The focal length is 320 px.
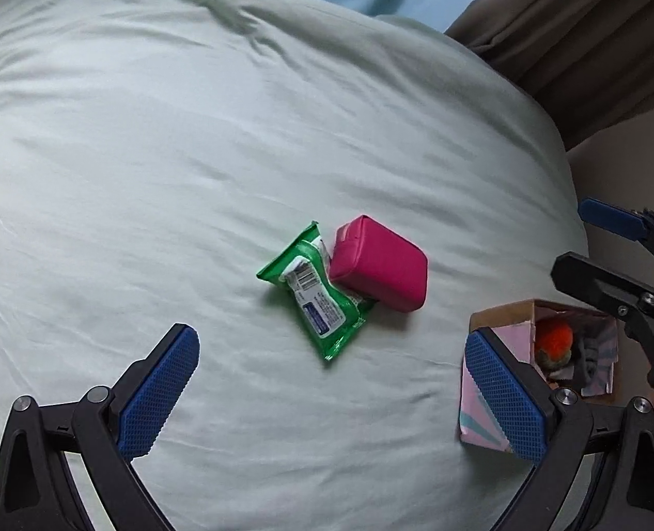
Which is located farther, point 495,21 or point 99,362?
point 495,21

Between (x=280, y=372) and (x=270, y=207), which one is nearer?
(x=280, y=372)

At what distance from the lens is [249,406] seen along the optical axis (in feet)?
0.845

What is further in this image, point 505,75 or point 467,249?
point 505,75

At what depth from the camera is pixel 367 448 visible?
0.935 feet

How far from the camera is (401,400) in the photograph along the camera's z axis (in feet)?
1.027

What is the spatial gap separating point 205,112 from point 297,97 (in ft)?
0.391

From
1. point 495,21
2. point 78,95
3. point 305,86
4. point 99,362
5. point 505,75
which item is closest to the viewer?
point 99,362

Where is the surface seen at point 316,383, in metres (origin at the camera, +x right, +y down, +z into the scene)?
(-0.010, 0.111, 0.286)

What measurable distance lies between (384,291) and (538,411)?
22.8cm

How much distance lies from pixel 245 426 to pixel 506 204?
0.478 m

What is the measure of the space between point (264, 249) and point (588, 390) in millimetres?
585

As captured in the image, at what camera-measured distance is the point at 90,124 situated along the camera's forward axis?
0.816 feet

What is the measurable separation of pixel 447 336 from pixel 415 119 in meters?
0.305

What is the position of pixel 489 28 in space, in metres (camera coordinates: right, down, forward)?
(0.342, -0.489, 0.461)

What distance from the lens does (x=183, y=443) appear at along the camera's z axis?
0.738 ft

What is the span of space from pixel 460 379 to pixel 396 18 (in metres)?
0.631

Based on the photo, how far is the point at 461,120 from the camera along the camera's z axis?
0.458 metres

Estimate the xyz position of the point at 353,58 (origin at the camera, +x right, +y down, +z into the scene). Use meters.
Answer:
(0.037, -0.302, 0.394)

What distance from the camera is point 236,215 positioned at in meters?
0.295

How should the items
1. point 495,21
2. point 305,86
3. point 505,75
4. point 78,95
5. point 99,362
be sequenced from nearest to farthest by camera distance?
point 99,362
point 78,95
point 305,86
point 495,21
point 505,75

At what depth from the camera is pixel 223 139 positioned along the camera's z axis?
30.7 centimetres

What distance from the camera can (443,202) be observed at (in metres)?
0.397
